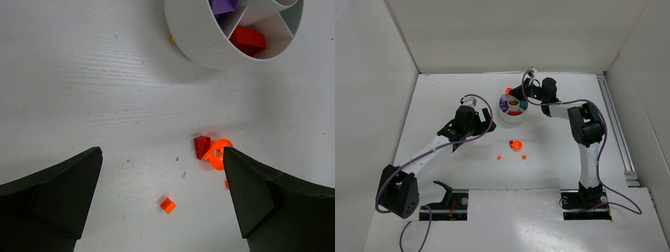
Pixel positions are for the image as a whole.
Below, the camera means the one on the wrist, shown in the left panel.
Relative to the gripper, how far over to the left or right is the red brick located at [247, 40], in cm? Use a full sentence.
The horizontal offset in the image from the tool tip to the red brick located at [247, 40] is 9.2 cm right.
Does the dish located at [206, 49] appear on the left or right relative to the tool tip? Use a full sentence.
Compared with the jaws, the dish located at [206, 49] is off to the right.
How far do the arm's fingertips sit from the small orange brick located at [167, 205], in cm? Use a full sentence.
From the end effector fingertips to the small orange brick located at [167, 205] it is 15.4 cm.
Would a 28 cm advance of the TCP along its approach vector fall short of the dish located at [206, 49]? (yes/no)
no
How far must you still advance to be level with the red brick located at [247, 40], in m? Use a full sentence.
The remaining forward travel before the fingers are even with the red brick located at [247, 40] is 0.134 m.
